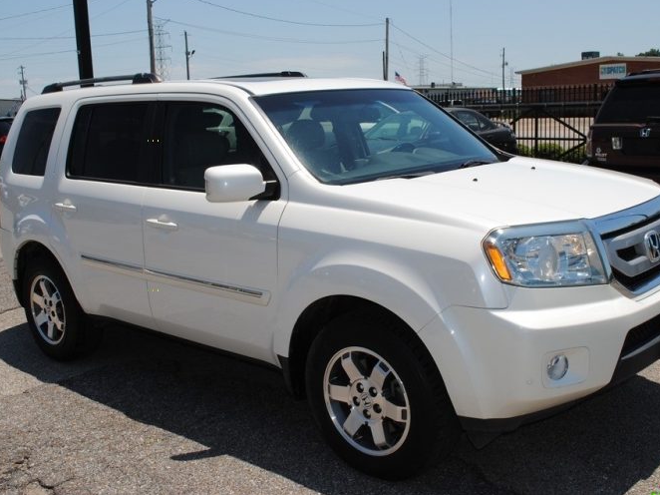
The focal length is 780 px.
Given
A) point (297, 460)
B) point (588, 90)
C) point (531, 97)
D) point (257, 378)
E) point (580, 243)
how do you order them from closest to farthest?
1. point (580, 243)
2. point (297, 460)
3. point (257, 378)
4. point (588, 90)
5. point (531, 97)

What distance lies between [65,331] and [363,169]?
103 inches

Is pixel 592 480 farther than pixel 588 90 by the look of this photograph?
No

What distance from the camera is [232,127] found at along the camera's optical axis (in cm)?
425

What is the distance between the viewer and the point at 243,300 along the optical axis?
13.2 feet

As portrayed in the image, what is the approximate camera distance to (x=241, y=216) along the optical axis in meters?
4.01

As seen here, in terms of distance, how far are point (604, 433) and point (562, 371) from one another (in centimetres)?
103

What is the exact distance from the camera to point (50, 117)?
556 centimetres

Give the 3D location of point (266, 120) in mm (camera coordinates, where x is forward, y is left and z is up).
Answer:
(4115, 332, 667)

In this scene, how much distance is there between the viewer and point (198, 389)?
16.3 ft

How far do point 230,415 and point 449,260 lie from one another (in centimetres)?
190

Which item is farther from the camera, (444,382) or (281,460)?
(281,460)

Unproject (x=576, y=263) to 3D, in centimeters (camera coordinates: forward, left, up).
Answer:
(327, -104, -7)

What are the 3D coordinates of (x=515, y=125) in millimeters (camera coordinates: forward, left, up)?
(18583, -4432, 2911)

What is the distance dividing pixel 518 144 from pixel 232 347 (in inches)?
621

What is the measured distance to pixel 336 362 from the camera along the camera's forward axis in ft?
12.1

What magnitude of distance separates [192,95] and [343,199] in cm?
133

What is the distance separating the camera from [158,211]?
14.6 feet

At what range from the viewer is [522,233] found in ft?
10.6

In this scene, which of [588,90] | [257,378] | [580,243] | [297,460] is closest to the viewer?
[580,243]

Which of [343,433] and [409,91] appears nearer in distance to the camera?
[343,433]

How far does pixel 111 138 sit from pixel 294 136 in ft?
4.86

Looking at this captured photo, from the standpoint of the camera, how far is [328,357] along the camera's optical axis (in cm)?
369
